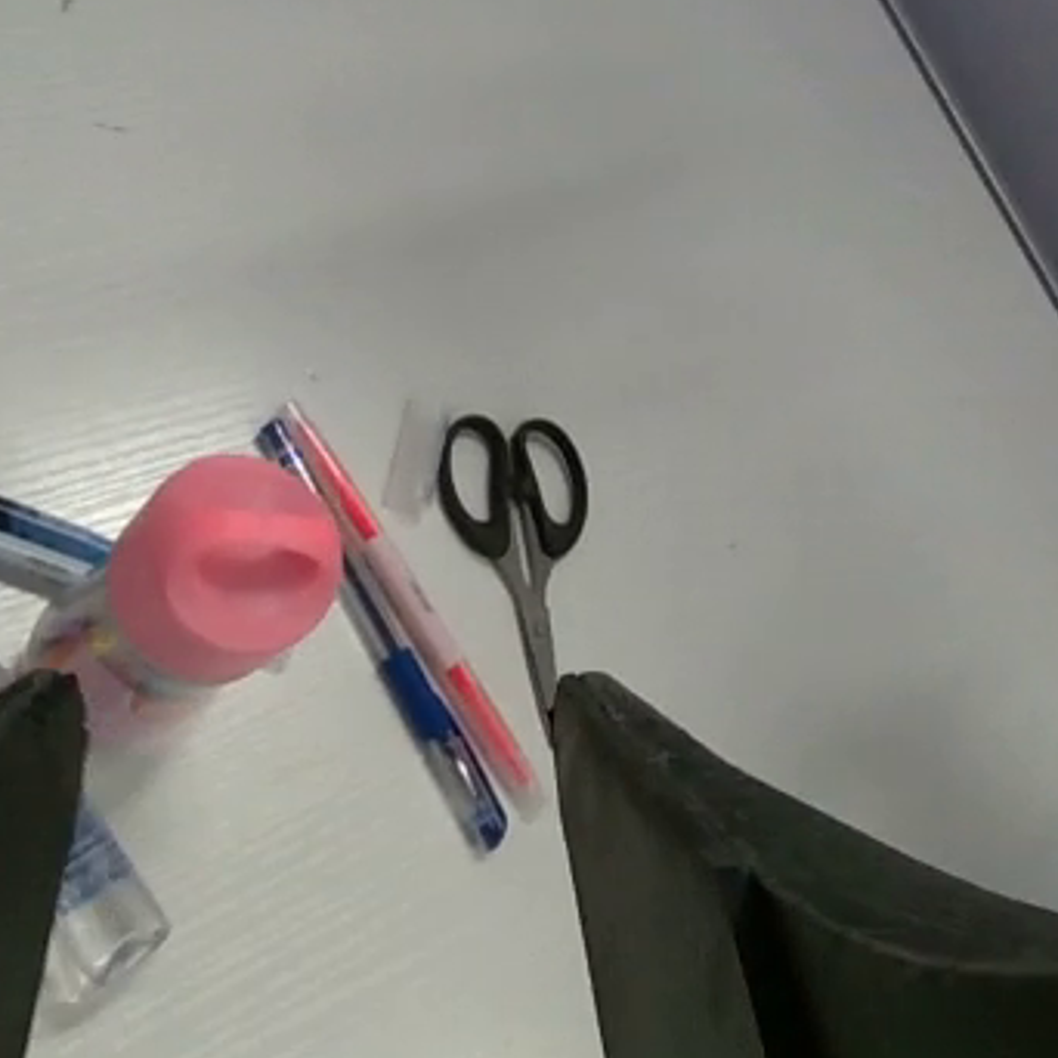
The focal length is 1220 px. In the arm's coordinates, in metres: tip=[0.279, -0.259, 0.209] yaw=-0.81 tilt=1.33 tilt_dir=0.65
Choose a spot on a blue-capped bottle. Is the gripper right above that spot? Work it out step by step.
Blue-capped bottle: pixel (109, 929)
Going straight down, the gripper lands at: (19, 905)
Error right in the picture: about 0.018 m
Error up in the picture: about -0.007 m
Picture right, in the arm's axes = (cos(yaw), sin(yaw)) = (cos(-0.81), sin(-0.81)) = (0.689, -0.724)
Picture up, in the arm's axes = (-sin(yaw), cos(yaw)) = (0.724, 0.689)
Move = error right * picture right + error up * picture up = 0.018 * (0.689, -0.724) + (-0.007) * (0.724, 0.689) = (0.007, -0.018) m
New position = tip + move = (0.279, -0.259) + (0.007, -0.018) = (0.286, -0.277) m
Distance to move = sqrt(0.007^2 + (-0.018)^2) = 0.019 m
Lined up (within 0.02 m)? 0.019 < 0.02, so yes
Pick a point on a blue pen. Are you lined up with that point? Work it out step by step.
Blue pen: pixel (447, 747)
Going straight down, the gripper lands at: (19, 905)
Error right in the picture: about 0.124 m
Error up in the picture: about 0.055 m
Picture right, in the arm's axes = (cos(yaw), sin(yaw)) = (cos(-0.81), sin(-0.81)) = (0.689, -0.724)
Picture up, in the arm's axes = (-sin(yaw), cos(yaw)) = (0.724, 0.689)
Move = error right * picture right + error up * picture up = 0.124 * (0.689, -0.724) + 0.055 * (0.724, 0.689) = (0.125, -0.052) m
New position = tip + move = (0.279, -0.259) + (0.125, -0.052) = (0.404, -0.311) m
Distance to move = sqrt(0.125^2 + (-0.052)^2) = 0.135 m
Lined up (within 0.02 m)? 0.135 >= 0.02, so no
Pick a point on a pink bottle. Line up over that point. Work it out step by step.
Pink bottle: pixel (218, 576)
Going straight down, the gripper lands at: (19, 905)
Error right in the picture: about 0.010 m
Error up in the picture: about 0.045 m
Picture right, in the arm's axes = (cos(yaw), sin(yaw)) = (cos(-0.81), sin(-0.81)) = (0.689, -0.724)
Picture up, in the arm's axes = (-sin(yaw), cos(yaw)) = (0.724, 0.689)
Move = error right * picture right + error up * picture up = 0.010 * (0.689, -0.724) + 0.045 * (0.724, 0.689) = (0.039, 0.024) m
New position = tip + move = (0.279, -0.259) + (0.039, 0.024) = (0.318, -0.235) m
Distance to move = sqrt(0.039^2 + 0.024^2) = 0.046 m
Lined up before the move (within 0.02 m)? 0.046 >= 0.02, so no
